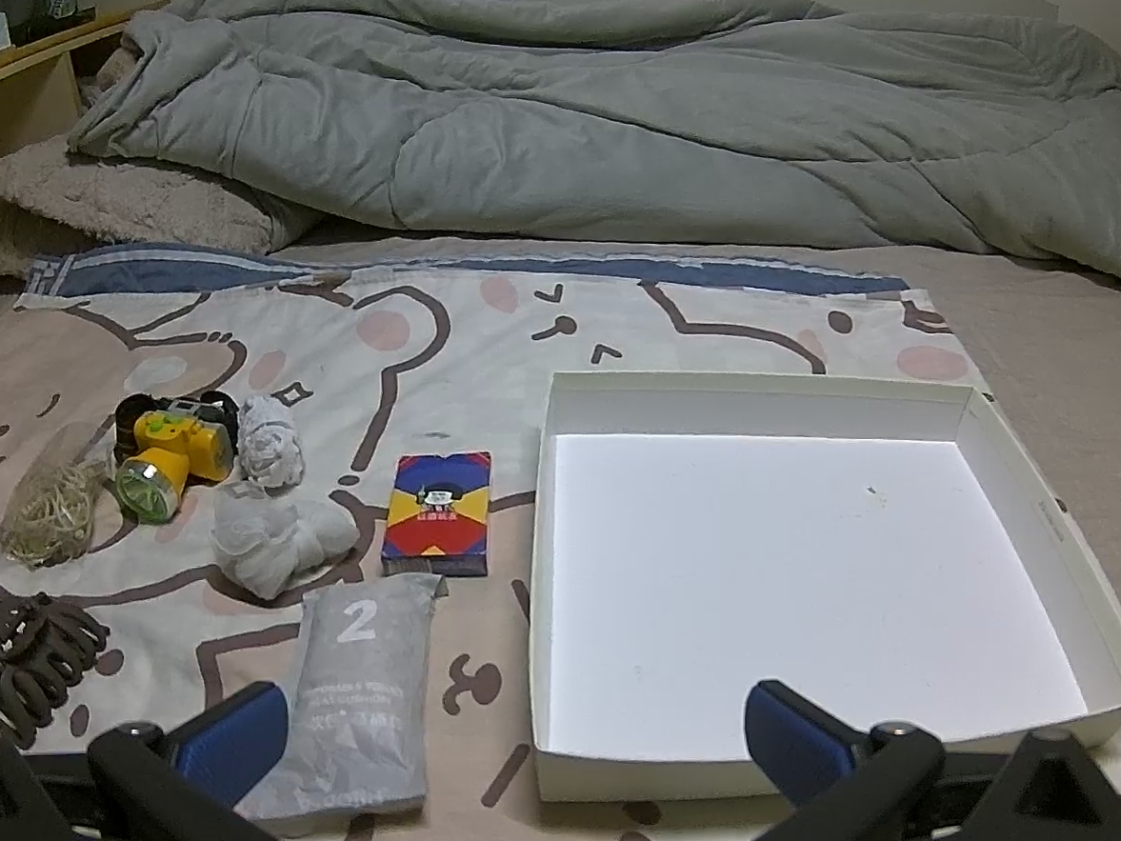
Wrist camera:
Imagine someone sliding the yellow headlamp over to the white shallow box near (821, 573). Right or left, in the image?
Right
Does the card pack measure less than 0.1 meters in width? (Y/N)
Y
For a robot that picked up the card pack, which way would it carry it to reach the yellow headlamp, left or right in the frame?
Left
